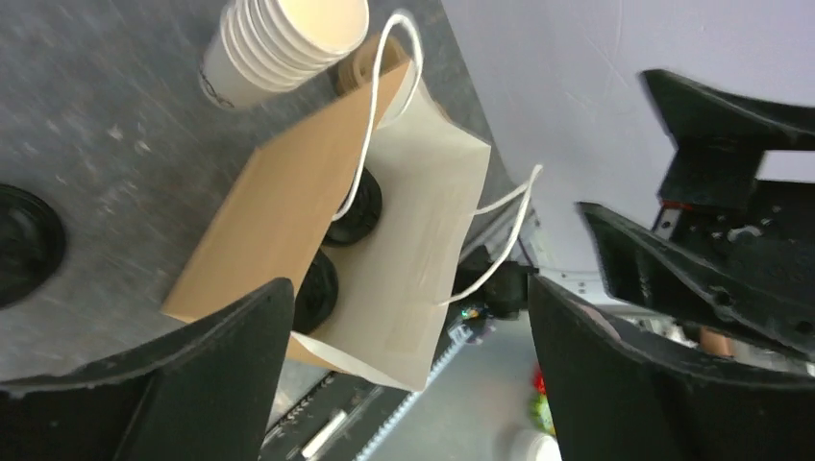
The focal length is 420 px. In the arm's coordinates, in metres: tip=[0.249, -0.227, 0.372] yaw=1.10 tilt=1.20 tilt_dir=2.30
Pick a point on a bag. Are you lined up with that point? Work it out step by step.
Bag: at (375, 340)
Where the gripper would land, going straight down: (180, 296)
Offset right in the picture ≈ 0.111 m
Offset up in the picture ≈ -0.037 m
Picture right, in the arm's axes = (cos(yaw), sin(yaw)) = (cos(1.10), sin(1.10)) = (0.454, 0.891)
Picture up, in the arm's axes = (-sin(yaw), cos(yaw)) = (-0.891, 0.454)
Move = offset right · picture right + offset up · picture up = 0.111 · (0.454, 0.891) + (-0.037) · (-0.891, 0.454) = (0.083, 0.082) m
Goal = tip + move = (0.249, -0.227) + (0.083, 0.082) = (0.332, -0.145) m
Length of the move = √(0.083² + 0.082²) = 0.117 m
Lined up (within 0.02 m)? 0.117 ≥ 0.02, so no
